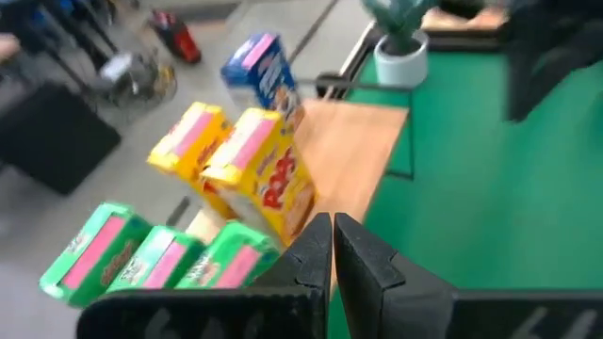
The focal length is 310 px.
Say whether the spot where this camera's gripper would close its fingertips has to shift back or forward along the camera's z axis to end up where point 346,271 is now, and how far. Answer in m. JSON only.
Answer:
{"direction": "back", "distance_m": 0.026}

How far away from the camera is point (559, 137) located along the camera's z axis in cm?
46.5

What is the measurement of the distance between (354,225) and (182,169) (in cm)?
21.4

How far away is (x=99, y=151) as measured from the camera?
7.428 feet

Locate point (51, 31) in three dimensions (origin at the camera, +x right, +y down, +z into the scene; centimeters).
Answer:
(-248.6, -138.9, 297.1)

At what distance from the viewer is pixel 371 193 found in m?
0.331

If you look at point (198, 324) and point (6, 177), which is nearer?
point (198, 324)

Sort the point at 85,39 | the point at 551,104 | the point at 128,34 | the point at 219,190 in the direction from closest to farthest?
1. the point at 219,190
2. the point at 551,104
3. the point at 85,39
4. the point at 128,34

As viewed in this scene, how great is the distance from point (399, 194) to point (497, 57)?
0.372 m

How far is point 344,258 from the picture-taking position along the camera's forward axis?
0.085 m

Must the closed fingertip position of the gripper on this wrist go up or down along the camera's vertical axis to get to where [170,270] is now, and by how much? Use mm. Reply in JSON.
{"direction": "down", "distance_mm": 44}

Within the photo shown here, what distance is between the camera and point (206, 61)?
9.225 feet

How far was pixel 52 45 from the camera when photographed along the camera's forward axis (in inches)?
112.57

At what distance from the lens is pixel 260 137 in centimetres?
24.8

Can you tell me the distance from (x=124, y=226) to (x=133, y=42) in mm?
3985

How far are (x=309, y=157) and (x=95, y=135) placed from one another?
94.43 inches

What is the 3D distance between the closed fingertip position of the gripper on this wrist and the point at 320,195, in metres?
0.239

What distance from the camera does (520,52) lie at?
22.3 cm

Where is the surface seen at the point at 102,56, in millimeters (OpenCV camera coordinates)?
(-2174, -1246, 3252)

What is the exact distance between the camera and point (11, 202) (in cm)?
233.4

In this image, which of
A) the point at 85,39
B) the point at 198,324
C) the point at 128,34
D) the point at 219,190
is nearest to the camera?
the point at 198,324

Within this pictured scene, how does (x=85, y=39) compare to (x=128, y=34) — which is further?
(x=128, y=34)

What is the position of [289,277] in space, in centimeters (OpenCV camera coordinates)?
(-0.3, 2.1, 6.2)

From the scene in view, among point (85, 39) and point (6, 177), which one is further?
point (85, 39)

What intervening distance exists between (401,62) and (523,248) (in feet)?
1.229

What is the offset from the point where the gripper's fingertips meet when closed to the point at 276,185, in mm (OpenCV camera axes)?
(-35, -7, 164)

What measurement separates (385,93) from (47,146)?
2293 mm
